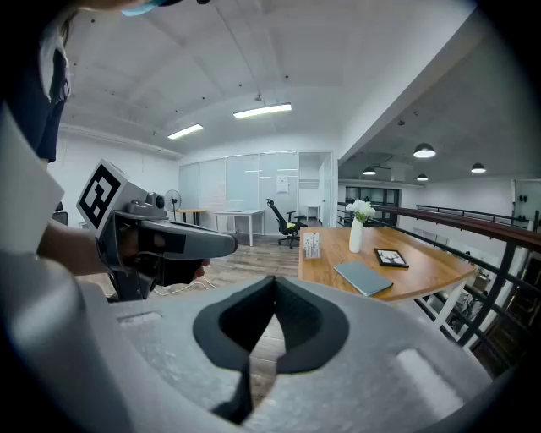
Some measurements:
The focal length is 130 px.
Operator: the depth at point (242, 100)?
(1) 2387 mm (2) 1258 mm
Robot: (1)
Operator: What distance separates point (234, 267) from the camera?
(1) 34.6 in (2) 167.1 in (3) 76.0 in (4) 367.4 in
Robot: (3)
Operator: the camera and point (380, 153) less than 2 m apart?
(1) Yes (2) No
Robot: (2)
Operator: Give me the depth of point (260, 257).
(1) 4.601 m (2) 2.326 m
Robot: (2)
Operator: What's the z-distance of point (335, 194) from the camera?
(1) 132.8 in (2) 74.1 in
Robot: (1)
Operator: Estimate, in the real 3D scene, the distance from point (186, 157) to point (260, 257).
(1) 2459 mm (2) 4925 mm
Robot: (2)
